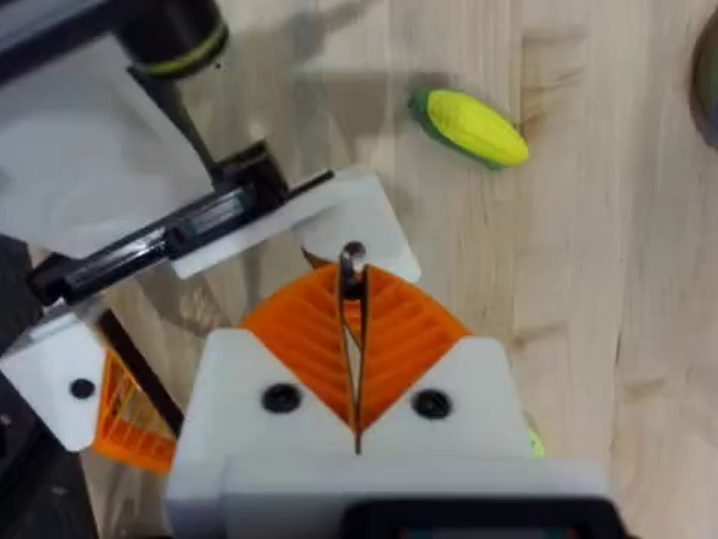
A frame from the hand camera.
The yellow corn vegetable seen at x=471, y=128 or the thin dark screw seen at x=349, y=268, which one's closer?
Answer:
The thin dark screw.
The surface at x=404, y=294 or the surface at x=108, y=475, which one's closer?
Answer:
The surface at x=404, y=294.
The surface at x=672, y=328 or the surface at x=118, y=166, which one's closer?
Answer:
The surface at x=118, y=166.
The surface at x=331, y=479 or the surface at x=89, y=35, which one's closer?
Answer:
The surface at x=89, y=35.
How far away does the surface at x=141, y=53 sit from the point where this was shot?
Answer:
Around 0.096 m.
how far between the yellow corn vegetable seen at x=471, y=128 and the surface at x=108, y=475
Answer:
Around 0.397 m.
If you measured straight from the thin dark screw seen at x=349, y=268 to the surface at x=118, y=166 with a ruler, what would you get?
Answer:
Around 0.080 m.
